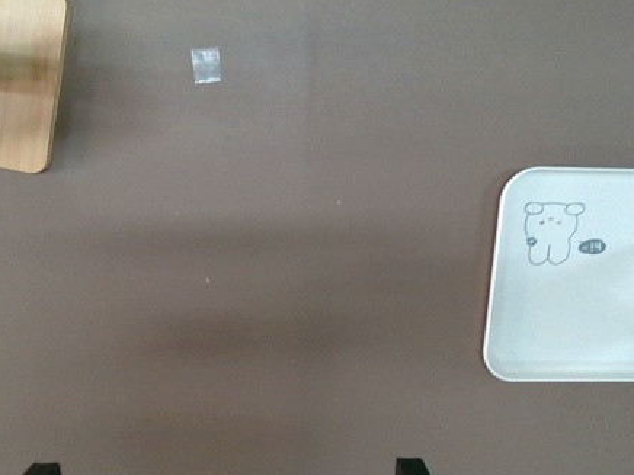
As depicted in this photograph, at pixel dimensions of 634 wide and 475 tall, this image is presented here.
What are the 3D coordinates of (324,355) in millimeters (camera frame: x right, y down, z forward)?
(7, 119, 568)

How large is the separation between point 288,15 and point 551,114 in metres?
0.261

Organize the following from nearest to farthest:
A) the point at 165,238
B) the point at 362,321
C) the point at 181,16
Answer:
the point at 181,16 → the point at 165,238 → the point at 362,321

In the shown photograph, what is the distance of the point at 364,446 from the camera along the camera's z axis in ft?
1.946

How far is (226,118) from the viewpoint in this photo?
0.512m

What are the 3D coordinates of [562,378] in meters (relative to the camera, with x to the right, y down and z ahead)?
(0.252, 0.146, 0.597)

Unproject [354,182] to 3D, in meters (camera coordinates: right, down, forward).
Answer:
(0.034, -0.052, 0.538)

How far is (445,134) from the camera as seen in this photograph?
21.27 inches

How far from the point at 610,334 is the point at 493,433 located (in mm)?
157

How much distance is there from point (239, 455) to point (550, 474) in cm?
34.1

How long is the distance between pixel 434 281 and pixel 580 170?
0.173 metres

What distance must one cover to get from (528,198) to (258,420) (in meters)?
0.347

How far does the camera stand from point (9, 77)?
474 mm

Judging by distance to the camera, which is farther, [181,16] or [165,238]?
[165,238]

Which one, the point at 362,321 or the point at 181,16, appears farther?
the point at 362,321

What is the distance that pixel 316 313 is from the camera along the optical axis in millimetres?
558

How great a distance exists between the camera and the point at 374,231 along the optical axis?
550mm

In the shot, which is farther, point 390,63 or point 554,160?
point 554,160

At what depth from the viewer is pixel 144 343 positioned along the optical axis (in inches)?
21.38

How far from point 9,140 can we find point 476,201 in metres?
0.436

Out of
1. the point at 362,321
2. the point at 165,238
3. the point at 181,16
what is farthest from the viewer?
the point at 362,321

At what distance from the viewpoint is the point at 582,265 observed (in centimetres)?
58.1

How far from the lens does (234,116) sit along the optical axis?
1.683ft
